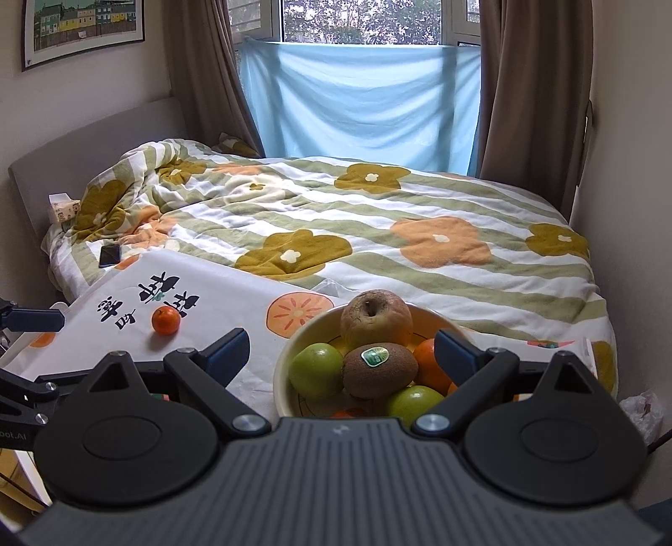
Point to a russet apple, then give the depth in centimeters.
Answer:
(376, 319), 28.1 centimeters

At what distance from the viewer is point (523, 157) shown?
1173 mm

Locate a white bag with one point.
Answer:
(641, 414)

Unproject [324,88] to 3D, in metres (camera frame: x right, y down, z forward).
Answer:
(-0.079, -0.893, 1.473)

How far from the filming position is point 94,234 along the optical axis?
89.4 centimetres

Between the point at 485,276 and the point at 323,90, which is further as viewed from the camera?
the point at 323,90

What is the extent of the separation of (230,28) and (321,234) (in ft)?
4.56

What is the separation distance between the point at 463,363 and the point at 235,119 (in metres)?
1.88

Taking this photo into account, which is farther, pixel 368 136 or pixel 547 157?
pixel 368 136

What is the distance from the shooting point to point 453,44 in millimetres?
1157

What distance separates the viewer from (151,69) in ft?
4.32

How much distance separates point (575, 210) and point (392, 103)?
1.01 m

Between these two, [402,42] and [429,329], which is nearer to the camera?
[429,329]

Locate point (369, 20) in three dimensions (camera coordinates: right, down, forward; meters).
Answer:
(0.153, -1.187, 1.222)

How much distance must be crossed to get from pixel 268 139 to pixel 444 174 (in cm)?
106.2

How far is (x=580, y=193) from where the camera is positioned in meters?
1.04

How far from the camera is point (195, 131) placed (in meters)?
1.68

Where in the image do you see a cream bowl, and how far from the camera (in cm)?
[286,370], 27.9 cm

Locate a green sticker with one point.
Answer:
[374, 358]

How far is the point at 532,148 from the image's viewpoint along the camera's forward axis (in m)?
1.13

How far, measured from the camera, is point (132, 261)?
1.576 feet

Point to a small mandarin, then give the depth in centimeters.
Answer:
(166,319), 33.9 centimeters
